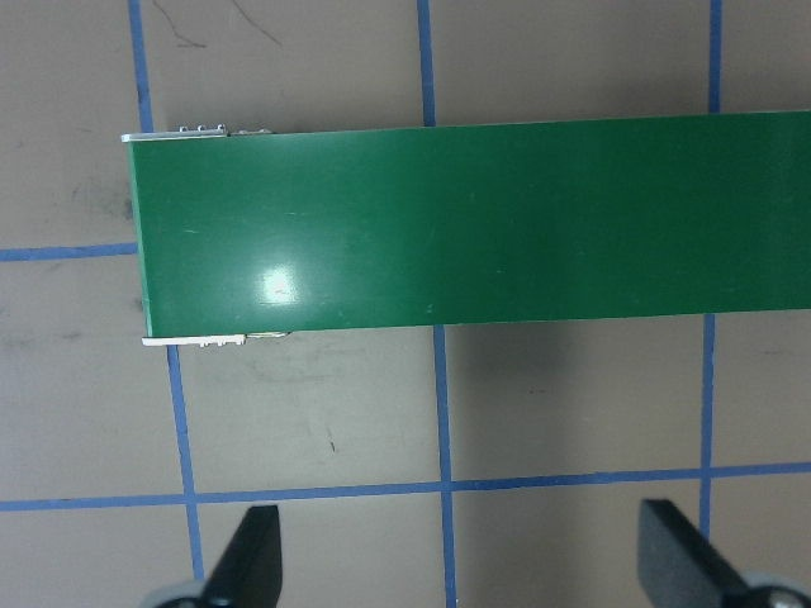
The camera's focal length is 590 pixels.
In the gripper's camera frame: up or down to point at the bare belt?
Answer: up
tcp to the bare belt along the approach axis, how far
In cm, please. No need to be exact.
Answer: 29
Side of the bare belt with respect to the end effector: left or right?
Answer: right
